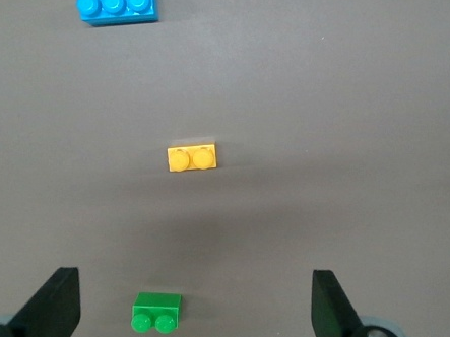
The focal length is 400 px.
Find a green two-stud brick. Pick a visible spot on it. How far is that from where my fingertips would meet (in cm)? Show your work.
Where the fingertips would meet: pixel (197, 278), depth ≈ 16.4 cm
Green two-stud brick: pixel (156, 311), depth ≈ 53.5 cm
Forward = object depth − fingertip depth = 53.5 − 16.4 = 37.1 cm
Right of the fingertips ≈ -7.9 cm
Down from the fingertips ≈ 18.6 cm
Distance = √(forward² + right² + down²) = √(37.1² + (-7.9)² + 18.6²) = 42.2 cm
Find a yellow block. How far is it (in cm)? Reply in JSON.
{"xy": [191, 156], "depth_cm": 51.3}
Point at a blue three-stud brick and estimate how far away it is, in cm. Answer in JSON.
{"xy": [116, 6], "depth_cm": 48.6}
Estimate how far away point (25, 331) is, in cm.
11.5
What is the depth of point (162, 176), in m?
0.555
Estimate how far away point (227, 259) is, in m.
0.569
